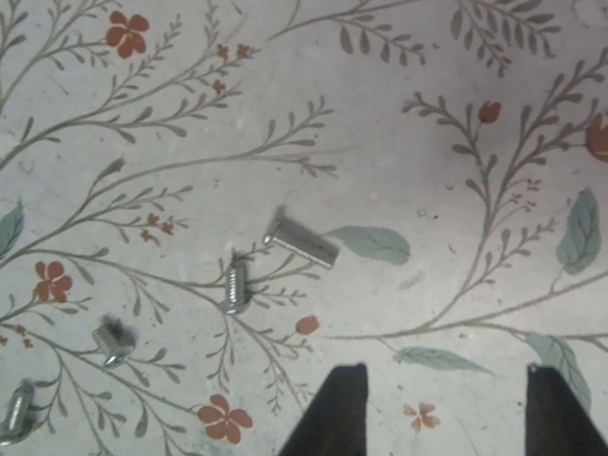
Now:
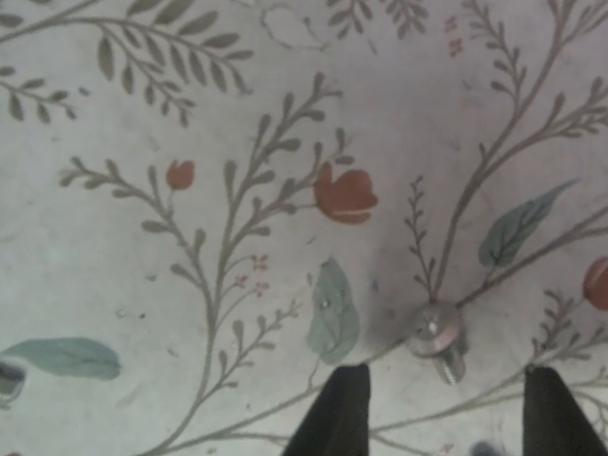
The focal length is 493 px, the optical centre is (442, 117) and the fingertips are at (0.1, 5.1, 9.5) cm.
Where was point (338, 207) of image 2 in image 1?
[601, 148]
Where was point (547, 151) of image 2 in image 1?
out of view
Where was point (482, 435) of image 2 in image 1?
out of view
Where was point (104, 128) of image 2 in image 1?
[443, 73]
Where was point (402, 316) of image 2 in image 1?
out of view
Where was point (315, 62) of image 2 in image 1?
[605, 39]
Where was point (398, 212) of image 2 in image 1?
out of view
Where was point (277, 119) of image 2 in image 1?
[569, 77]
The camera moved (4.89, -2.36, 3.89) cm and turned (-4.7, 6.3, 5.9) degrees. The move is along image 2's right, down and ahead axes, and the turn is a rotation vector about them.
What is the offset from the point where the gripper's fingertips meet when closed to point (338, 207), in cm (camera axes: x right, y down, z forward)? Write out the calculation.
Same point in image 1: (601, 148)
Lens distortion: small
With the camera's turn undone = (601, 148) rotated by (4.7, -6.3, -5.9) degrees = (543, 94)
Disparity in x = 543 - 338 = 205 px
Pixels from centre = 543 - 442 = 101 px
Depth = (focal length * move right - pixels from centre * move ahead) / disparity = (493 * 4.89 - 101 * 3.89) / 205 = (2410.77 - 392.89) / 205 = 2017.88 / 205 = 9.8 cm
Right of the camera = (x - centre x) * depth / focal length = (338 - 442) * 9.8 / 493 = -2.1 cm
Down from the camera = (y - centre y) * depth / focal length = (207 - 117) * 9.8 / 493 = 1.8 cm
Offset = (right, down, depth) - fingertips = (-2.1, 1.8, 9.8) - (0.1, 5.1, 9.5) = (-2.2, -3.3, 0.3) cm
Between the fingers? no
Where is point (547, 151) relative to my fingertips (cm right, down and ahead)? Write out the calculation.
Same point in image 1: out of view, so can't triangulate
Depth ~ 9.4 cm
Right of the camera = (x - centre x) * depth / focal length = (547 - 442) * 9.4 / 493 = 2.0 cm
Down from the camera = (y - centre y) * depth / focal length = (151 - 117) * 9.4 / 493 = 0.6 cm
Offset = (right, down, depth) - fingertips = (2.0, 0.6, 9.4) - (0.1, 5.1, 9.5) = (1.9, -4.5, -0.1) cm
Between the fingers? no
